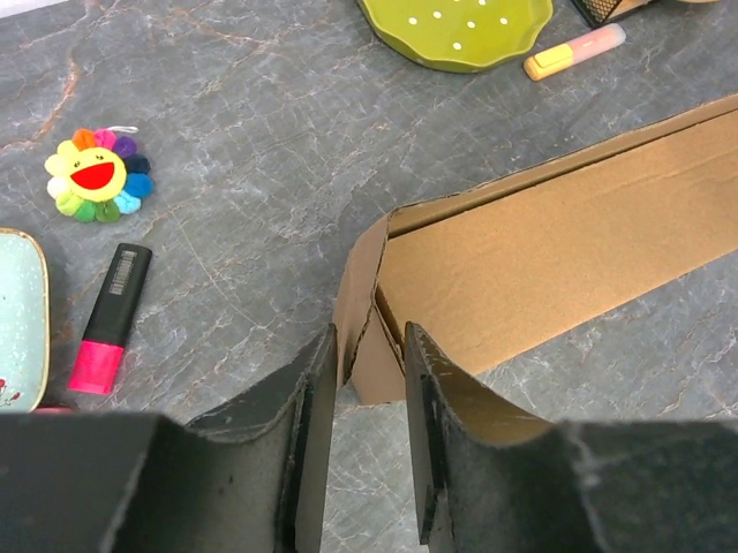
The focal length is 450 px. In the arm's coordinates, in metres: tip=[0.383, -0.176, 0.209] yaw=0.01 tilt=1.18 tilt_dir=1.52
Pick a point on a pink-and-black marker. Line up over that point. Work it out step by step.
Pink-and-black marker: at (111, 319)
Spot straight below the gripper: (340, 380)
Error right in the image ≈ -0.158 m
Error up in the image ≈ 0.038 m
Image right, in the arm's axes = (cos(yaw), sin(yaw)) = (cos(0.01), sin(0.01)) = (1.000, 0.010)
Image up, in the arm's axes = (-sin(yaw), cos(yaw)) = (-0.010, 1.000)
Move = error right × image right + error up × image up = -0.158 × (1.000, 0.010) + 0.038 × (-0.010, 1.000) = (-0.158, 0.036) m
Target = tip + move = (0.383, -0.176) + (-0.158, 0.036) = (0.225, -0.140) m
Length of the move = √((-0.158)² + 0.036²) = 0.162 m
Already lined up (within 0.02 m)? 0.162 ≥ 0.02, so no
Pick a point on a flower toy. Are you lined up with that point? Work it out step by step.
Flower toy: at (100, 181)
Spot straight below the gripper: (340, 380)
Error right in the image ≈ -0.178 m
Error up in the image ≈ 0.139 m
Image right, in the arm's axes = (cos(yaw), sin(yaw)) = (cos(0.01), sin(0.01)) = (1.000, 0.010)
Image up, in the arm's axes = (-sin(yaw), cos(yaw)) = (-0.010, 1.000)
Move = error right × image right + error up × image up = -0.178 × (1.000, 0.010) + 0.139 × (-0.010, 1.000) = (-0.179, 0.137) m
Target = tip + move = (0.383, -0.176) + (-0.179, 0.137) = (0.204, -0.039) m
Length of the move = √((-0.179)² + 0.137²) = 0.225 m
Lined up (within 0.02 m)? 0.225 ≥ 0.02, so no
